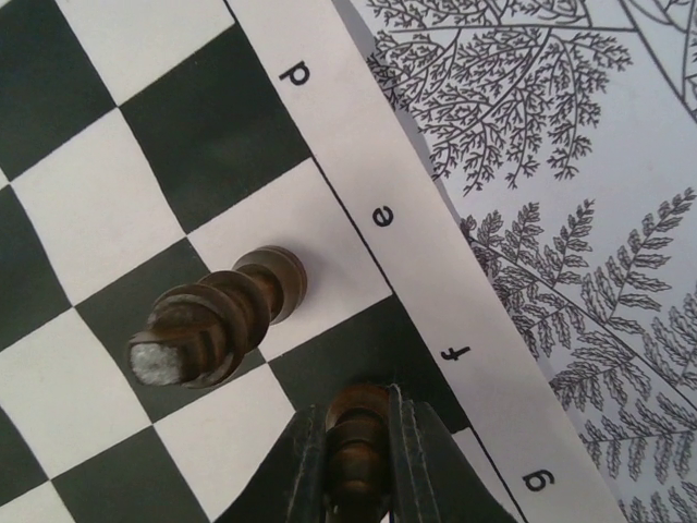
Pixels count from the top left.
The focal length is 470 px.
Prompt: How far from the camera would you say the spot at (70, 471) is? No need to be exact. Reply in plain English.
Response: Measured from the camera, the spot at (70, 471) is 13 cm away.

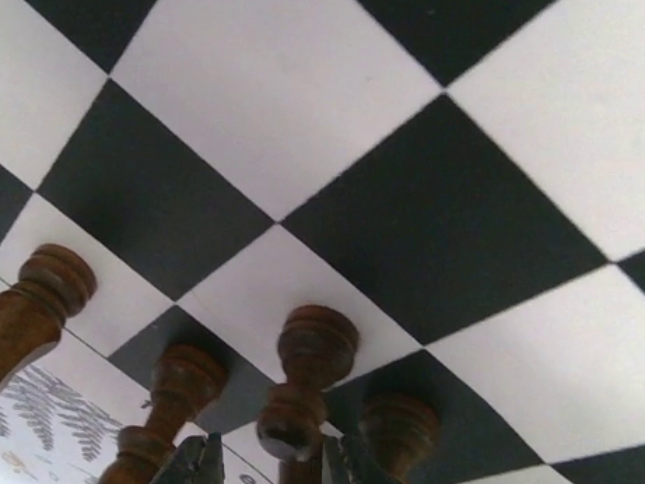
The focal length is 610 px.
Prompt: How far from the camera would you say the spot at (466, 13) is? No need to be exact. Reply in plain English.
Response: Measured from the camera, the spot at (466, 13) is 8 cm away.

